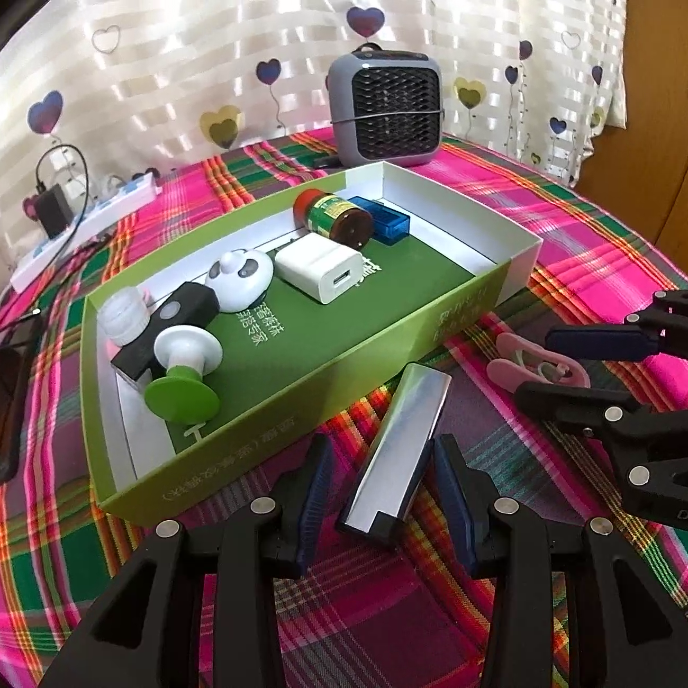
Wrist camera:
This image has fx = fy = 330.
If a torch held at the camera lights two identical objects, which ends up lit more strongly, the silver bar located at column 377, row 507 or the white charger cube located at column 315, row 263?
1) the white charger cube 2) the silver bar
2)
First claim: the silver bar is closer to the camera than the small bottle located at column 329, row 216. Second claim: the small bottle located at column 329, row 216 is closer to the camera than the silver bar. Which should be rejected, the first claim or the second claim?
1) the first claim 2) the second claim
2)
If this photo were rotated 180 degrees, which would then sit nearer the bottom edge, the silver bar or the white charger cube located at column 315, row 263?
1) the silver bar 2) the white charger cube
2)
